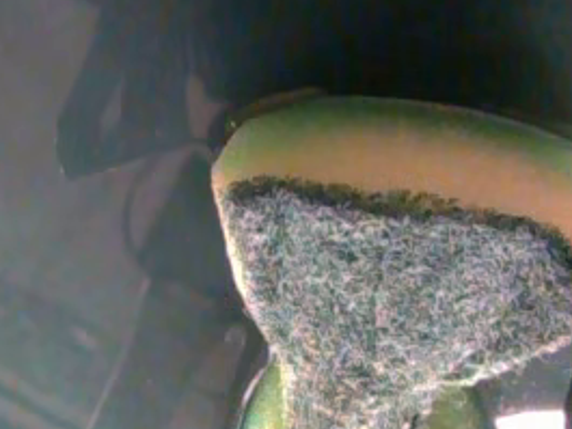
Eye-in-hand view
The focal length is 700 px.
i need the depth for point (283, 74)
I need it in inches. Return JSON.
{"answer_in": 4.3}
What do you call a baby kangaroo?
A joey
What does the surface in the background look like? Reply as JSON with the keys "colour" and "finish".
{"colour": "dark grey", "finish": "shiny"}
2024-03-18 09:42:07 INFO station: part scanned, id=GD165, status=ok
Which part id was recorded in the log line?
The part id recorded was GD165.
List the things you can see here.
I can see a large object with a speckled grey area and a tan and green edge, smooth green parts below it, a bright white patch, and a dark grey background with shadowy shapes.
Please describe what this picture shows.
A close-up, slightly blurry view shows a large object with a speckled grey face and a smooth tan and green edge, in front of a dark, shiny background.
